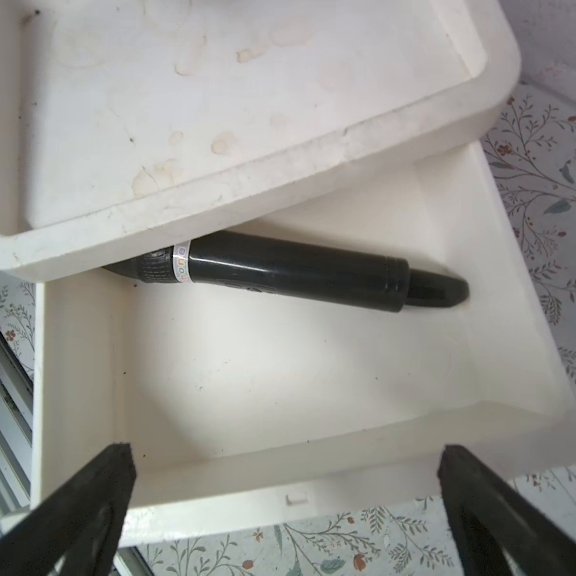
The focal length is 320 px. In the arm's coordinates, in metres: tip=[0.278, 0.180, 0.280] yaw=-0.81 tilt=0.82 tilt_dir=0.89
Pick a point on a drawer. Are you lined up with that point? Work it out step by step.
Drawer: at (329, 469)
Going straight down, the gripper lands at: (311, 435)
Offset right in the picture ≈ 0.010 m
Offset up in the picture ≈ -0.010 m
Picture right, in the arm's axes = (cos(yaw), sin(yaw)) = (cos(-0.81), sin(-0.81)) = (0.689, -0.724)
Picture up, in the arm's axes = (-sin(yaw), cos(yaw)) = (0.724, 0.689)
Move = offset right * picture right + offset up * picture up = 0.010 * (0.689, -0.724) + (-0.010) * (0.724, 0.689) = (0.000, -0.014) m
New position = tip + move = (0.278, 0.180) + (0.000, -0.014) = (0.278, 0.166) m
Length of the move = sqrt(0.000^2 + (-0.014)^2) = 0.014 m
Lined up (within 0.02 m)? 0.014 < 0.02, so yes
